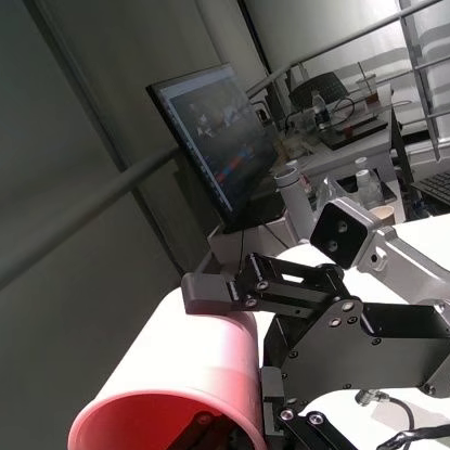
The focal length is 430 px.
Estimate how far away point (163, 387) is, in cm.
12.7
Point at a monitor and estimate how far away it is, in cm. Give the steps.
Location: (217, 130)
Edges: (187, 74), (254, 188)
Apparent size = √((254 - 187)² + (188 - 74)²) = 132 px
Actual size ≈ 35.5 cm
Depth = focal length · actual size / apparent size = 430 · 35.5 / 132 = 115.6 cm
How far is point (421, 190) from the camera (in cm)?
130.9
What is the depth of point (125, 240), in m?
1.299
